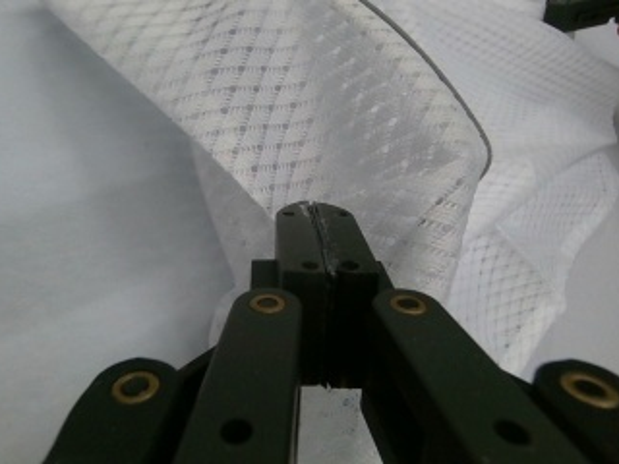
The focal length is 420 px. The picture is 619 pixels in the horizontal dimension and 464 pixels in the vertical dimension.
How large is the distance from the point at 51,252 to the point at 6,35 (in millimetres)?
73

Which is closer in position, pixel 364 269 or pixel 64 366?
pixel 364 269

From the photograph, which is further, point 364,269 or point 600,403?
point 364,269

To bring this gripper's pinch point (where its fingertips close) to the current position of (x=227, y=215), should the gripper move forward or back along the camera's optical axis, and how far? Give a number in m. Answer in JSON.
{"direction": "forward", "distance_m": 0.024}

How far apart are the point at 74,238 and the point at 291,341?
0.282ft

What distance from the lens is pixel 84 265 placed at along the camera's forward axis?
118 mm

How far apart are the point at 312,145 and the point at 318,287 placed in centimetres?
8.4

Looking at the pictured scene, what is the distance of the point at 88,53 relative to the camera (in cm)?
13.2

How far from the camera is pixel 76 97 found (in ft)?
0.430

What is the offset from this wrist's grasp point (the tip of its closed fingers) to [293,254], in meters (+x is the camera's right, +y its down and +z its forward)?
(-0.003, 0.003, -0.022)

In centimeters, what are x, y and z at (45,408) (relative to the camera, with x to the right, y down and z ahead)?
(-6.9, 4.6, 10.3)

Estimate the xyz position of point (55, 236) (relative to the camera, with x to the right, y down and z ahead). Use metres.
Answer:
(-0.074, 0.001, 0.115)

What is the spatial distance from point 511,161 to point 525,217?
34 mm

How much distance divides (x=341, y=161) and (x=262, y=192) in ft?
0.105

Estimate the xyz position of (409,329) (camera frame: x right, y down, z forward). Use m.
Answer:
(0.016, 0.016, 0.070)

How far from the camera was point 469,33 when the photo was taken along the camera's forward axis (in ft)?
0.919

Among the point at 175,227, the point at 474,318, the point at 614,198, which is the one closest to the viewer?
the point at 175,227

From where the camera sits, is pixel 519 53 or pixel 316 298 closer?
pixel 316 298

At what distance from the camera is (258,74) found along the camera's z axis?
154 mm

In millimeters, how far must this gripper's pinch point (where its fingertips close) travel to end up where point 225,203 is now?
38

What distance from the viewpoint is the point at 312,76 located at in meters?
0.158

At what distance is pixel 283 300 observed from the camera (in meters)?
0.077

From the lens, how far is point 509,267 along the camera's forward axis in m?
0.228

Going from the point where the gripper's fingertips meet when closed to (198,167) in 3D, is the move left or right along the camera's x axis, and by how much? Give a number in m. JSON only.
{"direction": "left", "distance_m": 0.036}

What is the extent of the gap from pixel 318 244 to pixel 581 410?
0.177 feet

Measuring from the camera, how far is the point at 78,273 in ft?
0.381

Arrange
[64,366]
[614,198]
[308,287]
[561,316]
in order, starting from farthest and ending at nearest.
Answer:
[614,198] → [561,316] → [64,366] → [308,287]
